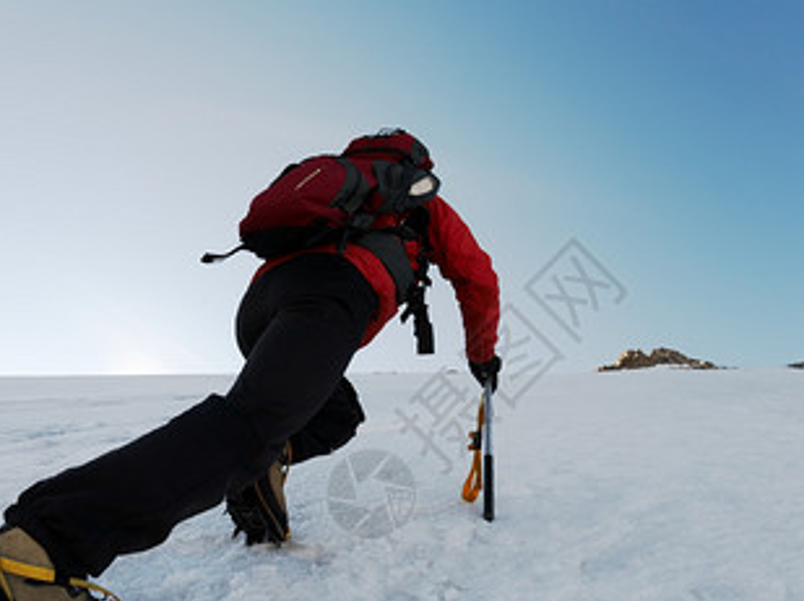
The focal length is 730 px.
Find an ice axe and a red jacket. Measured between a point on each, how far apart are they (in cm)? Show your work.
Ice axe: at (482, 456), depth ≈ 194.2 cm
Red jacket: at (451, 269), depth ≈ 161.8 cm
Offset across the image ≈ 45.2 cm
Depth offset = 194.2 - 161.8 = 32.4 cm
Total distance = sqrt(offset across the image^2 + depth offset^2) = sqrt(45.2^2 + 32.4^2) = 55.6 cm
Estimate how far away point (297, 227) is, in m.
1.250
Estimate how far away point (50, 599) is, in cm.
96.7
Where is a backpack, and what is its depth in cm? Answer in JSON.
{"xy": [347, 204], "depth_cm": 127.4}
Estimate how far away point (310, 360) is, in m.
1.149
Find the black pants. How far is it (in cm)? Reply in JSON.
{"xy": [219, 427], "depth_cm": 106.4}
